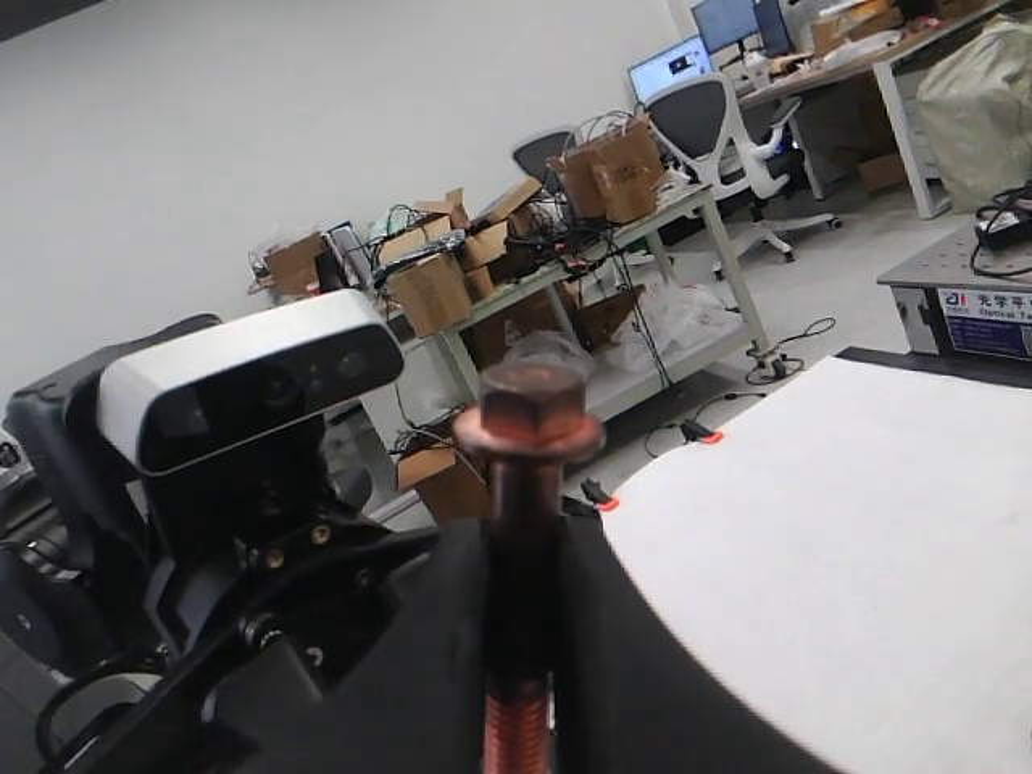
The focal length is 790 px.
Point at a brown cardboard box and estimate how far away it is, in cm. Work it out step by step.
Pixel: (431, 294)
Edge pixels: (417, 264), (448, 326)
Size in pixels = √((448 - 417)² + (326 - 264)²) = 69 px
Actual size ≈ 19.6 cm
Distance from the camera = focal length × actual size / size in pixels = 790 × 19.6 / 69 = 224.4 cm
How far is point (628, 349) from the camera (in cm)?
259.2
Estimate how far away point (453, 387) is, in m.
2.814
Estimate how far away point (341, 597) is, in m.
0.182
